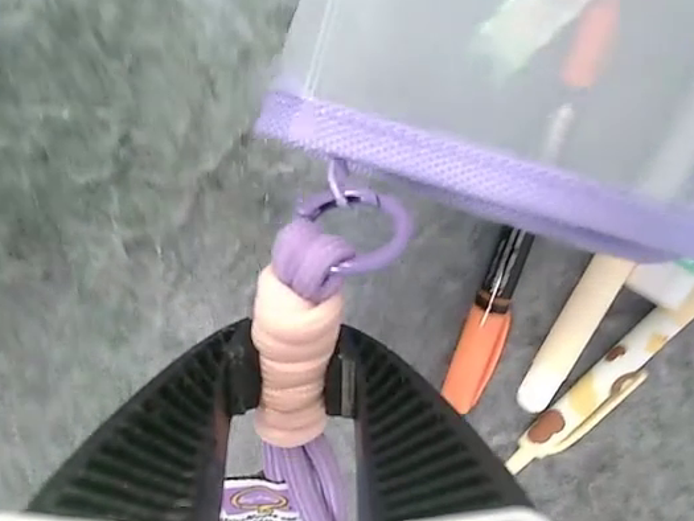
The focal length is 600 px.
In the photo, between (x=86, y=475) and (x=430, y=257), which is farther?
(x=430, y=257)

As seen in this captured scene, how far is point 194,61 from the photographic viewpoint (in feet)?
0.615

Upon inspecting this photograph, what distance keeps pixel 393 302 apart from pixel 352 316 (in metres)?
0.016

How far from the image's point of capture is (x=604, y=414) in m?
0.226

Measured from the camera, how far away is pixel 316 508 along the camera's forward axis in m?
0.144

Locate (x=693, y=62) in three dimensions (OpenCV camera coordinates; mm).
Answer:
(111, -64, 198)

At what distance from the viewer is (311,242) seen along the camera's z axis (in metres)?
0.121

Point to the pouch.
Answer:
[483,179]

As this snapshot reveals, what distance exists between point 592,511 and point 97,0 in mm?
263

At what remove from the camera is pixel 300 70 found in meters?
0.189

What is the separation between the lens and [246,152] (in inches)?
7.78

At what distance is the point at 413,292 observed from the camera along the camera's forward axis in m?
0.216

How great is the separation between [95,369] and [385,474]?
0.532 ft

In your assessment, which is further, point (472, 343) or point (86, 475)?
point (472, 343)

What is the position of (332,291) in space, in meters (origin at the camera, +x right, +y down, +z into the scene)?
(-0.003, 0.006, 0.124)

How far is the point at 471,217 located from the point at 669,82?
7.6cm

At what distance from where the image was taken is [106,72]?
0.614 ft
